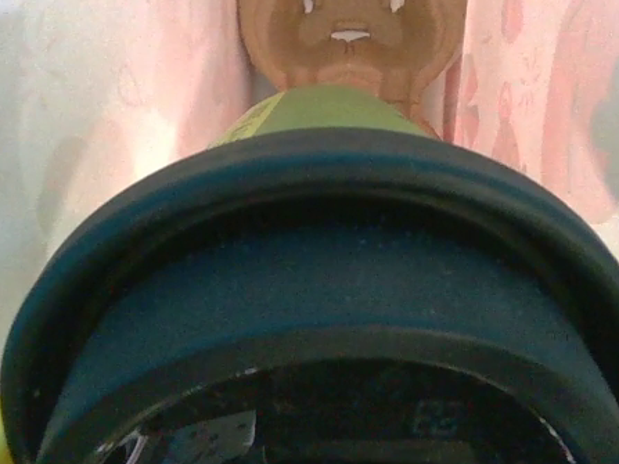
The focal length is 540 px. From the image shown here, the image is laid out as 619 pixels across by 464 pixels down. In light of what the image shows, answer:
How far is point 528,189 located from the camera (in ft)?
0.211

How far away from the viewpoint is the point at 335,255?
0.200ft

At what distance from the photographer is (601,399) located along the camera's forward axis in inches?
2.31

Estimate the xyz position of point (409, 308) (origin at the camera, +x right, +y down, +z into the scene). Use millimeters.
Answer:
(10, 8, 55)

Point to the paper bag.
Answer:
[546, 42]

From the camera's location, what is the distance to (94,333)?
0.067 meters

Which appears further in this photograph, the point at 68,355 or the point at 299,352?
the point at 68,355

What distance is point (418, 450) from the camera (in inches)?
2.55

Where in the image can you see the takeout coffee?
[310,114]

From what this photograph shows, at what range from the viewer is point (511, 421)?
0.063 meters

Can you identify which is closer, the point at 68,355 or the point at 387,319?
the point at 387,319

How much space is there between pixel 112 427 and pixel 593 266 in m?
0.059

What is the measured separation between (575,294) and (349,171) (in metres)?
0.036

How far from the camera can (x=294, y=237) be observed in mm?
64

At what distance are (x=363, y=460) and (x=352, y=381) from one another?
1.2 cm

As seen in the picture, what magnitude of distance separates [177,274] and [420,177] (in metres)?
0.031

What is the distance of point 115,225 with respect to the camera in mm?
64

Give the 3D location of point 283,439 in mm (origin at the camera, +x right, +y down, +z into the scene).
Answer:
(-3, 24, 65)

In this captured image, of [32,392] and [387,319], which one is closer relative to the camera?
[387,319]
